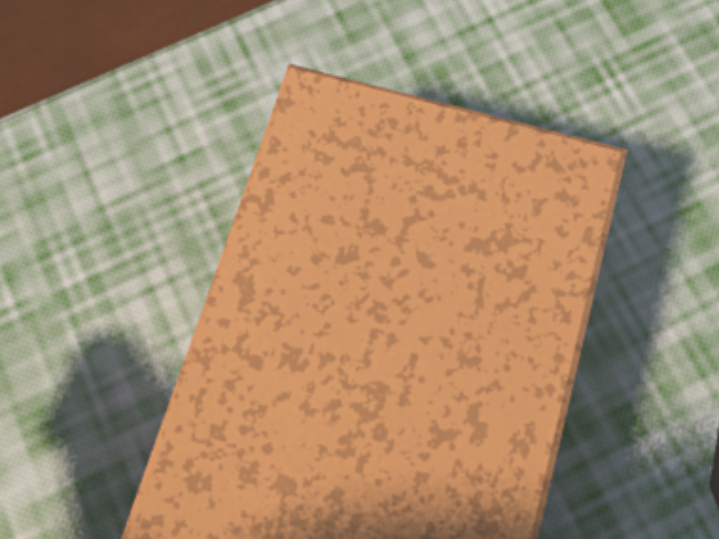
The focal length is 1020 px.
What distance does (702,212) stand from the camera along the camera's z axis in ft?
0.484

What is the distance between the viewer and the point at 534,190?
117 mm

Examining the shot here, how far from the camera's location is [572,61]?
0.508 ft

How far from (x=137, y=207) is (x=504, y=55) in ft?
0.197

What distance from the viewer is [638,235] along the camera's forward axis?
147 mm

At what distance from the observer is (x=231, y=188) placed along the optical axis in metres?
0.153

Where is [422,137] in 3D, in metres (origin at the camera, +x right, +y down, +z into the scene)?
(0.007, -0.016, 0.119)

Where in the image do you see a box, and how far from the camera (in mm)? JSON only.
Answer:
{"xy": [369, 384], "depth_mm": 112}

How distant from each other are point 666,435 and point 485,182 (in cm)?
4.9

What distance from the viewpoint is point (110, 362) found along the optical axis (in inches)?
5.82

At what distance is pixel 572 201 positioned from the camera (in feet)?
0.380

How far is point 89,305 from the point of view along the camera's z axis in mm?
150

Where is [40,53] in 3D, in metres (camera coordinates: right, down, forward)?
(-0.199, -0.135, 0.647)
